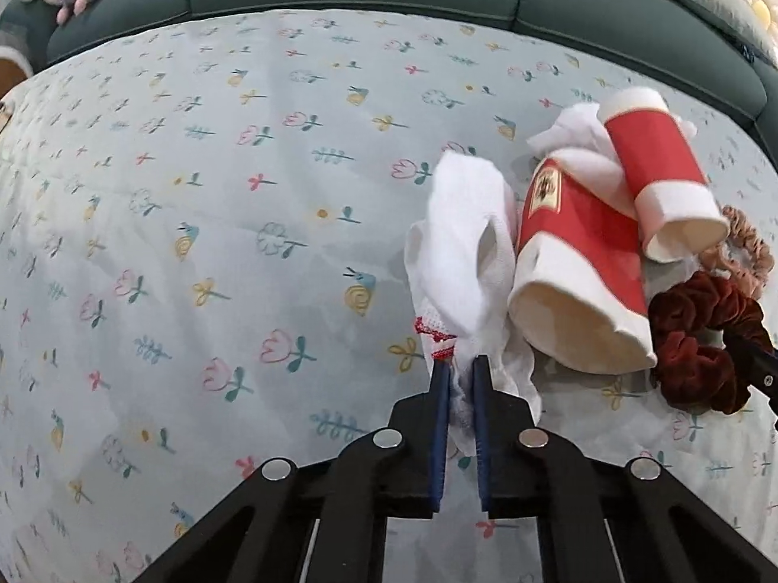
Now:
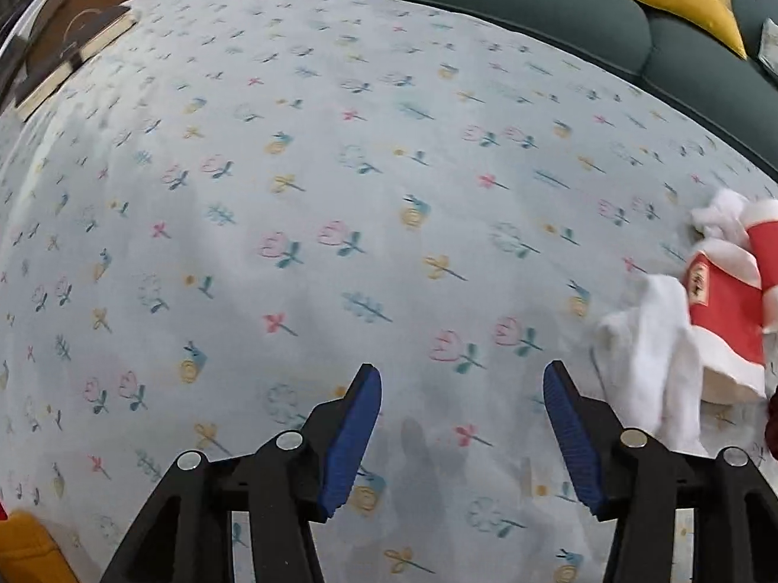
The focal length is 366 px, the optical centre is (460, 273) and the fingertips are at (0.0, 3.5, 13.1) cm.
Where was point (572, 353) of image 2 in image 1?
[350, 357]
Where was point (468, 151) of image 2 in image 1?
[241, 155]
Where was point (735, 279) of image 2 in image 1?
[587, 191]
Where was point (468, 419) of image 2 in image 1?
[247, 450]
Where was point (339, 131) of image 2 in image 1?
[133, 178]
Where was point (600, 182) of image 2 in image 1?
[400, 140]
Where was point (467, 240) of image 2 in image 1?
[232, 254]
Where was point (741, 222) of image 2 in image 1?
[597, 123]
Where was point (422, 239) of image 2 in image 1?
[193, 266]
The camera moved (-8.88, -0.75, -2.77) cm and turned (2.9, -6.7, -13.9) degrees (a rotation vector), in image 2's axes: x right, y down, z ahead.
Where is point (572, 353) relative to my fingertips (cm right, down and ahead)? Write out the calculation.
Match in image 1: (350, 357)
Lens distortion: small
Without the rotation = (350, 357) rotated by (-2.9, 6.7, 13.9) degrees = (375, 350)
Shift in x = 375 - 572 = -197 px
Pixels from centre = 375 - 460 = -85 px
Depth = (focal length * move right - pixels from centre * move ahead) / shift = (366 * (-8.88) - (-85) * (-2.77)) / (-197) = (-3250.08 - 235.45) / (-197) = -3485.53 / (-197) = 17.7 cm
Right of the camera: about 5.7 cm
Down from the camera: about 4.0 cm
Offset = (right, down, depth) - fingertips = (5.7, 4.0, 17.7) - (0.0, 3.5, 13.1) = (5.7, 0.5, 4.6) cm
Between the fingers? no
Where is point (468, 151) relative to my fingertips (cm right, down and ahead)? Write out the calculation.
Match in image 1: (241, 155)
Lens distortion: too large to triangulate
Estimated depth: about 21.6 cm
Right of the camera: about 0.5 cm
Down from the camera: about -7.6 cm
Offset = (right, down, depth) - fingertips = (0.5, -7.6, 21.6) - (0.0, 3.5, 13.1) = (0.5, -11.1, 8.5) cm
Between the fingers? no
